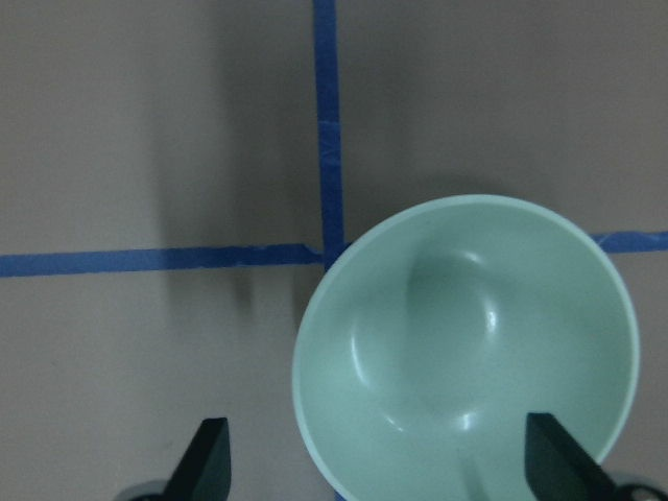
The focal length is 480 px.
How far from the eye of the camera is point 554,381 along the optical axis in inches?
8.50

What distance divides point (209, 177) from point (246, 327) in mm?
70

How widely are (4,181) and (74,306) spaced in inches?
2.37

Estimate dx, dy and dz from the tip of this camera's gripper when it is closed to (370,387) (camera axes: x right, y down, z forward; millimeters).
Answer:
(3, 5, 65)

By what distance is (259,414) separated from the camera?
9.12 inches

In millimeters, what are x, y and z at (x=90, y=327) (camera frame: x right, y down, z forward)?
(-111, 34, 217)

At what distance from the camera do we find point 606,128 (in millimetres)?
229

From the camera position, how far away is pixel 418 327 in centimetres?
22.7

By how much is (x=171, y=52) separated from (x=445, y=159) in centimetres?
12.8

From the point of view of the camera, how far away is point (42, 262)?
21.1cm

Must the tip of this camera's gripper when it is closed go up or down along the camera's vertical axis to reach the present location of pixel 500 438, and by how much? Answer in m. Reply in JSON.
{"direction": "down", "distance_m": 0.027}

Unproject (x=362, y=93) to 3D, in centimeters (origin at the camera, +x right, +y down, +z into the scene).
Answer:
(1.1, -7.1, 21.5)

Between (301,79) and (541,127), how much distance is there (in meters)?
0.11

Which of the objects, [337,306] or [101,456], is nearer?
[337,306]

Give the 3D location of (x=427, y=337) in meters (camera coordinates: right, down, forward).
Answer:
(0.043, 0.040, 0.228)

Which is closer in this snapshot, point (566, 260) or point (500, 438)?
point (566, 260)

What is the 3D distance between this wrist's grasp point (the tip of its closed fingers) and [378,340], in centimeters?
6.7

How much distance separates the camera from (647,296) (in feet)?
0.81

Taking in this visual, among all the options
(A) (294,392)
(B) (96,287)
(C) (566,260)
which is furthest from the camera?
(B) (96,287)

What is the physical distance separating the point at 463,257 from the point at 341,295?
0.201 ft

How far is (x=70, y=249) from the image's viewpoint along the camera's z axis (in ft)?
0.69

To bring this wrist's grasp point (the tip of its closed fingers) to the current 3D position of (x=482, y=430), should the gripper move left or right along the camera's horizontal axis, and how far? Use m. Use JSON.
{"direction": "right", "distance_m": 0.055}

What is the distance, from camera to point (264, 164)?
0.21 meters

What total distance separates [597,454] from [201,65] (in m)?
0.23

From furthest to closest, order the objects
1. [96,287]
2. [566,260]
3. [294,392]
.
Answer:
[96,287] > [566,260] > [294,392]

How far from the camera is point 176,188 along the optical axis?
212 mm
